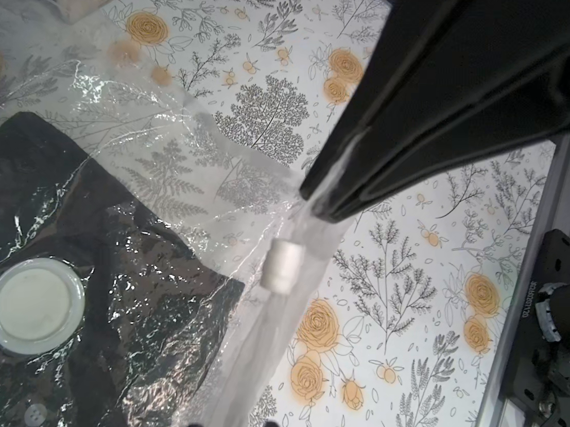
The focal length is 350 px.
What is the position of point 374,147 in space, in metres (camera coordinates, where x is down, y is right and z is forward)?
(-0.016, 0.022, 0.097)

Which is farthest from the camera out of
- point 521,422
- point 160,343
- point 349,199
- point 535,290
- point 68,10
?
point 535,290

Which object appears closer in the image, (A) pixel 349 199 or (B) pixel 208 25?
(A) pixel 349 199

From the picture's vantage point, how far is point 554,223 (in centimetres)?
45.5

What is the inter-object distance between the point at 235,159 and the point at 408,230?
17.9cm

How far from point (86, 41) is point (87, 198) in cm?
15.9

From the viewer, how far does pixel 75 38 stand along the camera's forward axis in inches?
11.59

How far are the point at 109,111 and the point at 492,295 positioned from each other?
1.277 feet

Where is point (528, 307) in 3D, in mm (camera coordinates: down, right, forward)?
(88, 231, 377)

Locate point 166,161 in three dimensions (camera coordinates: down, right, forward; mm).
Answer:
(-41, -101, 283)

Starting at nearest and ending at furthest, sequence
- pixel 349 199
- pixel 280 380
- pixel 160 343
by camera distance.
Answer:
1. pixel 349 199
2. pixel 160 343
3. pixel 280 380

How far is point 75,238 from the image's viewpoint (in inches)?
8.36

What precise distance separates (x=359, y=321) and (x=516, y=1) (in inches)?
10.02

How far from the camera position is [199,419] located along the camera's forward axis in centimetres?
21.3

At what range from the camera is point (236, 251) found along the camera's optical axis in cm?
27.7

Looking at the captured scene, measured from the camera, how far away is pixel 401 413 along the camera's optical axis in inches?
11.08

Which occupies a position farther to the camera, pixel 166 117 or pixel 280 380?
pixel 166 117

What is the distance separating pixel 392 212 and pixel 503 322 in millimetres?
140

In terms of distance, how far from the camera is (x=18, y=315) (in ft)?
0.59

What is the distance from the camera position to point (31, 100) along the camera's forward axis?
0.839 ft

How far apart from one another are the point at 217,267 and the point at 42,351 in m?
0.13

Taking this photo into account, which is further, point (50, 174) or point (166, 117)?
point (166, 117)

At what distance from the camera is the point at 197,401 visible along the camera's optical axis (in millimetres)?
215
